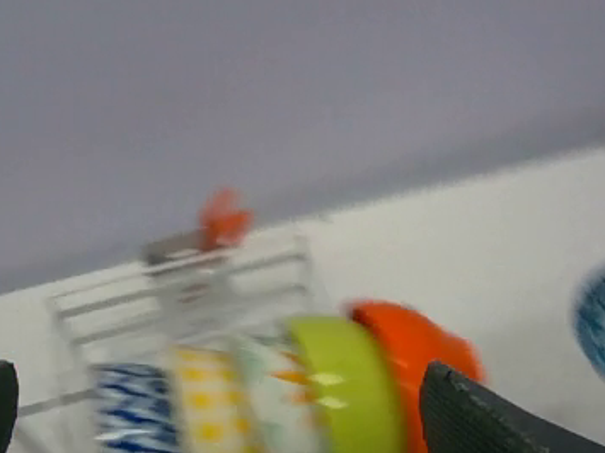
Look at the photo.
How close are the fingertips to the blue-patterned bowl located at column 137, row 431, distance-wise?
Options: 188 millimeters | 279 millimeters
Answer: 188 millimeters
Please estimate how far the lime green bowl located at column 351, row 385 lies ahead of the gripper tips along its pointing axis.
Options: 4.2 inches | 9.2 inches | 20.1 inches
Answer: 4.2 inches
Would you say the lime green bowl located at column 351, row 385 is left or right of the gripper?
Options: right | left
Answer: right
